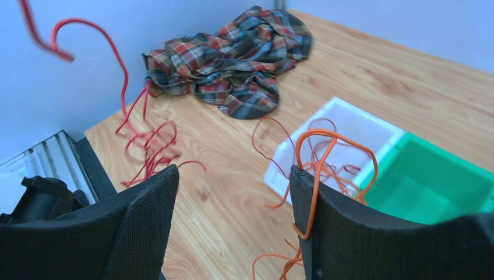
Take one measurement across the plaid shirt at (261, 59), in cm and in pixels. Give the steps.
True size ≈ 37.2 cm
Edge pixels: (174, 94), (311, 39)
Size in the image = √((311 - 174)² + (94 - 39)²) = 148 px
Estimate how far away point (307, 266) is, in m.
0.106
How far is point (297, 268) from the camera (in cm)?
34.0
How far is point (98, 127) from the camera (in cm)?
58.6
